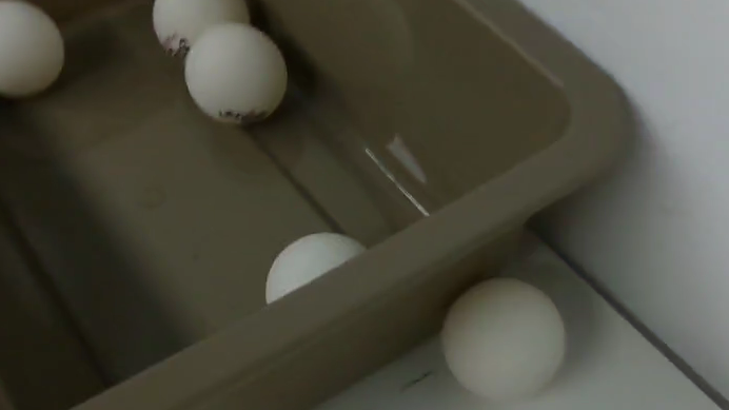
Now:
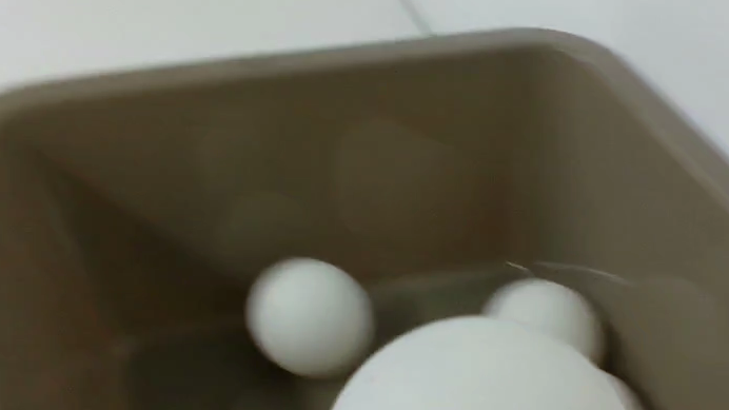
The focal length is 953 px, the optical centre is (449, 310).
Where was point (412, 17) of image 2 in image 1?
out of view
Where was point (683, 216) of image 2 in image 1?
out of view
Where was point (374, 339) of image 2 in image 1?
[81, 59]
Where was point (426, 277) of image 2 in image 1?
[116, 1]
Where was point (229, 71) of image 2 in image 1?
out of view
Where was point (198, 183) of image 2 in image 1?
out of view
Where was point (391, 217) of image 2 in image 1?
out of view
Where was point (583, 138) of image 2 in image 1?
out of view
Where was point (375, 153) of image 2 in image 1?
out of view
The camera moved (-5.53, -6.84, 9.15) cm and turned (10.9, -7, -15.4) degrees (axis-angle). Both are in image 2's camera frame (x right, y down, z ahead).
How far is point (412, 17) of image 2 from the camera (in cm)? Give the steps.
Match in image 1: out of view, so can't triangulate
Depth ≈ 55.0 cm
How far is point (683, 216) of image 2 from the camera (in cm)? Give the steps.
Match in image 1: out of view, so can't triangulate
Depth ≈ 28.5 cm
